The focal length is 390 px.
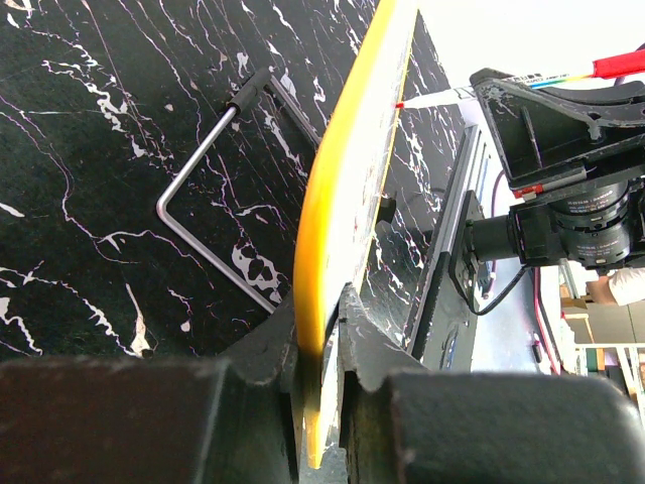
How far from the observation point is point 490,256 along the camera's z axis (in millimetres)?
568

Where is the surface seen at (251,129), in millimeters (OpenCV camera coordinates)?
(-51, -82, 277)

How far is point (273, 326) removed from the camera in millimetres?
108

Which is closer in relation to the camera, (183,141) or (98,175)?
(98,175)

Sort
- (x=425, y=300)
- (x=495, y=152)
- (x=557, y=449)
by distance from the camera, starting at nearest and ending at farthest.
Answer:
(x=557, y=449)
(x=425, y=300)
(x=495, y=152)

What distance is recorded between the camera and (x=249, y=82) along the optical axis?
0.924 feet

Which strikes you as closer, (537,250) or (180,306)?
(180,306)

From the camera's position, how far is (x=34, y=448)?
2.9 cm

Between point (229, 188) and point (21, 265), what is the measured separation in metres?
0.12

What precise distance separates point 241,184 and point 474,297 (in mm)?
415

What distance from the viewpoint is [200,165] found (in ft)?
0.78

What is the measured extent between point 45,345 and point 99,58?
0.14 metres

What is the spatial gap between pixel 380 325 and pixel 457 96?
0.21 metres

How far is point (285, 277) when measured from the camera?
0.28 metres

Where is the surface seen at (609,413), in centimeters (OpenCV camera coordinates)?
(2.4, 1.4, 3.2)

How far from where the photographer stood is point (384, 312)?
0.38 metres

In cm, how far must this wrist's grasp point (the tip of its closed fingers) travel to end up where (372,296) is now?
22.2

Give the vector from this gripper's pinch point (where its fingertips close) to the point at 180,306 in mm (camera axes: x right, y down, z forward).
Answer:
(-75, 13, 63)

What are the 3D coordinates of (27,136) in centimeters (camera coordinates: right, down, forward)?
(-12.8, -4.7, 16.8)

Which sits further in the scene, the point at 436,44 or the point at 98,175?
the point at 436,44

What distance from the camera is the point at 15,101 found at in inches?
6.58

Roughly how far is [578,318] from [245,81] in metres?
4.31

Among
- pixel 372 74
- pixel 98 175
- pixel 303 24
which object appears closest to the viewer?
pixel 372 74

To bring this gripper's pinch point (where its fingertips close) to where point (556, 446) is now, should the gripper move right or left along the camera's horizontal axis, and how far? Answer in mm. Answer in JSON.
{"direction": "right", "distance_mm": 20}

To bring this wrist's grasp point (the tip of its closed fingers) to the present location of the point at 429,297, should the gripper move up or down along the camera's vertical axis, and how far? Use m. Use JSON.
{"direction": "down", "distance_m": 0.042}

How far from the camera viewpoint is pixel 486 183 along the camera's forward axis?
2.437 ft

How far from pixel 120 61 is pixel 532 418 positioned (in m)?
0.24
